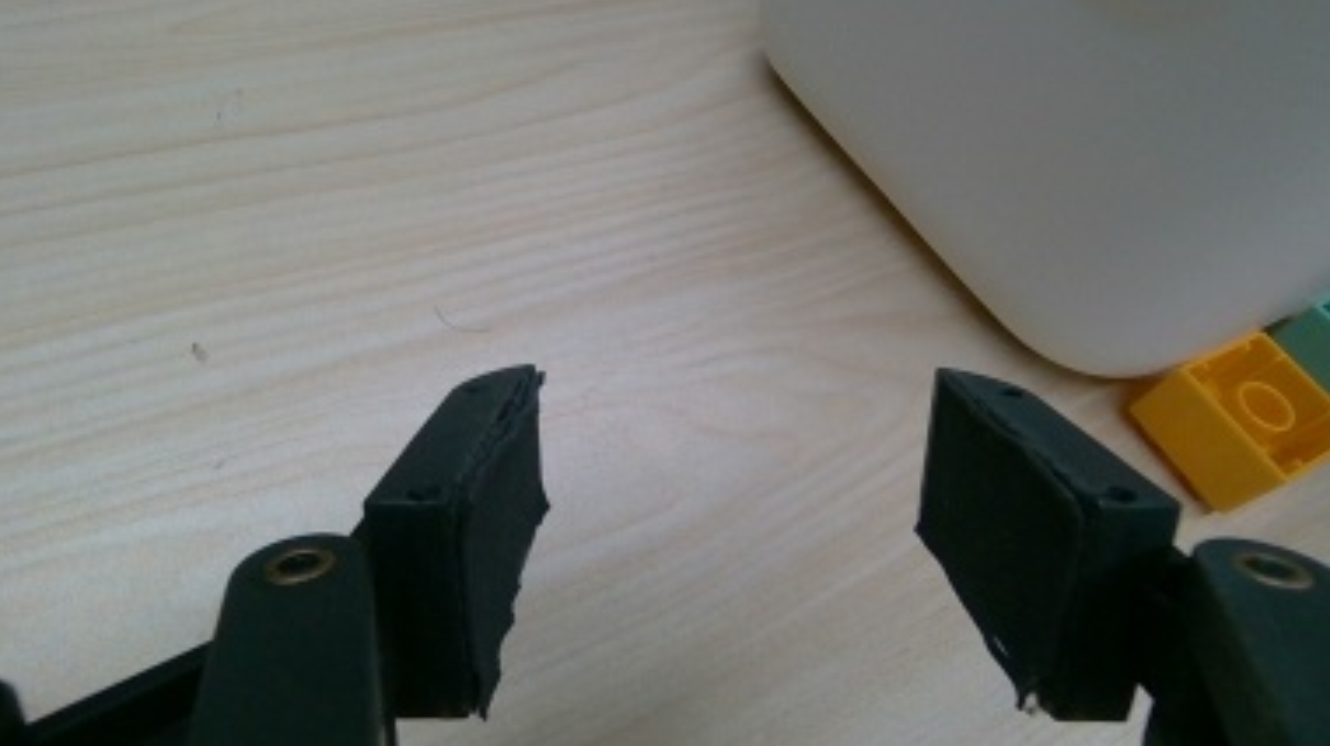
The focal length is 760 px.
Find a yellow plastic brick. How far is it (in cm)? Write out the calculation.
Location: (1240, 418)
Opposite edges: (1184, 473), (1302, 374)
Span in the image = √((1302 - 1184)² + (473 - 374)²) = 154 px
True span ≈ 3.7 cm
Distance = focal length × true span / span in the image = 760 × 3.7 / 154 = 18.3 cm
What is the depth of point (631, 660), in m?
0.143
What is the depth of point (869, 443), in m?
0.177
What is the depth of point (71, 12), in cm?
21.6
